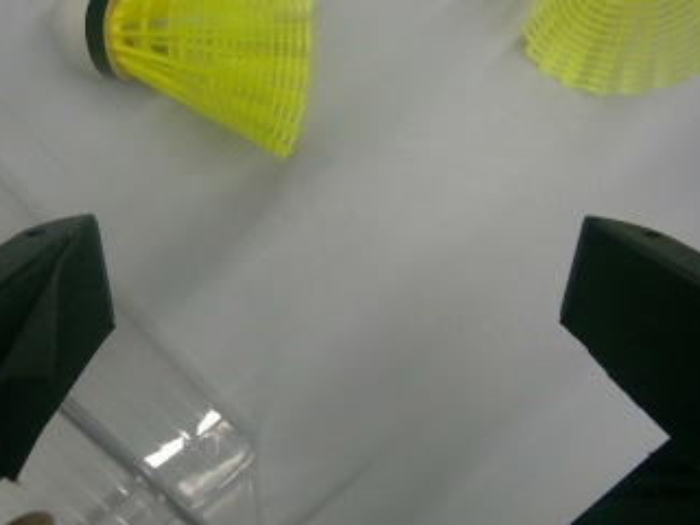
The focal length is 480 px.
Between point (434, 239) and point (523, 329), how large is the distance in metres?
0.061

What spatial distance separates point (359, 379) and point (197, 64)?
0.447 ft

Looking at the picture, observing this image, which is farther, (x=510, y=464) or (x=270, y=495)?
(x=510, y=464)

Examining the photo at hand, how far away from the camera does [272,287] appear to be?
0.612 feet

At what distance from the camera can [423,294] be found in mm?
204

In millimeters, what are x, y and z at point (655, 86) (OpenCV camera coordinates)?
(117, -68, 190)

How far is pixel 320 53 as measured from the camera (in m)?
0.176

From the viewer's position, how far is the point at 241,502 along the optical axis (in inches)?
7.84

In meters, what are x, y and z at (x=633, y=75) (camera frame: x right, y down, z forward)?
(0.111, -0.074, 0.193)

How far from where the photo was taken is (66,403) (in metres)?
0.174

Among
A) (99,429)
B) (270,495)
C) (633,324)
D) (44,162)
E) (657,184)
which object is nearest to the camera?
(633,324)

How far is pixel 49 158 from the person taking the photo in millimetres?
159

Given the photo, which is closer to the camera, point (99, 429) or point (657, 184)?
point (99, 429)

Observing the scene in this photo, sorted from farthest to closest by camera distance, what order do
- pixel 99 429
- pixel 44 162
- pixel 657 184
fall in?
pixel 657 184 → pixel 99 429 → pixel 44 162

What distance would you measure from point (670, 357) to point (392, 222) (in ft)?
0.422

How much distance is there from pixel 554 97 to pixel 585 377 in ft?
0.424

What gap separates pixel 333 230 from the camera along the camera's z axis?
0.189m

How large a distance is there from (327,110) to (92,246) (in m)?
0.119

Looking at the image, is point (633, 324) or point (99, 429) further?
point (99, 429)

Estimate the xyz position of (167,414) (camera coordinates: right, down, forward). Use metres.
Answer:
(-0.073, 0.061, 0.185)

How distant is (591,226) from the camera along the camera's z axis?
0.282 ft

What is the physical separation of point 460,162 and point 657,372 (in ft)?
0.442

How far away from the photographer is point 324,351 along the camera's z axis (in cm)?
19.7
